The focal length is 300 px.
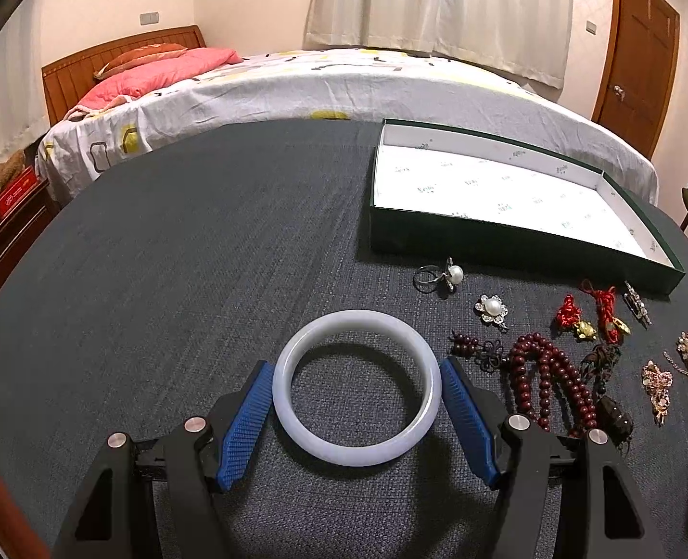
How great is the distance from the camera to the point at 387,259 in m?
0.194

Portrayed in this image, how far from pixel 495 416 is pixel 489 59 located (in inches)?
78.65

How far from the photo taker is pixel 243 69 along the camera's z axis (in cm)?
80.3

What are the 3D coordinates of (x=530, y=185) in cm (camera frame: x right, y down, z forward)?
(21.5, -11.2, 28.1)

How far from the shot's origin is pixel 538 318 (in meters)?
0.157

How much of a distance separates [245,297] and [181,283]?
0.054 m

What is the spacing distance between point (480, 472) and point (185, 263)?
0.701 feet

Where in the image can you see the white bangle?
(356, 387)

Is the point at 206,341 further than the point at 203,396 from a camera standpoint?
Yes

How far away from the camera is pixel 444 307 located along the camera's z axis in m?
0.165

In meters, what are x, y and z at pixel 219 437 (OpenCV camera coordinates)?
(-0.035, 0.043, 0.068)

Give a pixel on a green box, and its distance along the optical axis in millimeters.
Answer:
(498,247), 174 millimeters

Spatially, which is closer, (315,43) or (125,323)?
(125,323)

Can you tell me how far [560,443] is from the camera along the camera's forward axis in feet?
0.194

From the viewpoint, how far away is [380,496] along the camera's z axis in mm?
96

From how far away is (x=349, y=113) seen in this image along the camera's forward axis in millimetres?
505

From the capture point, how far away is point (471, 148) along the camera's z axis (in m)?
0.318

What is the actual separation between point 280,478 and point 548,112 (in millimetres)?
685

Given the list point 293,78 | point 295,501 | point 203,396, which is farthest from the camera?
point 293,78
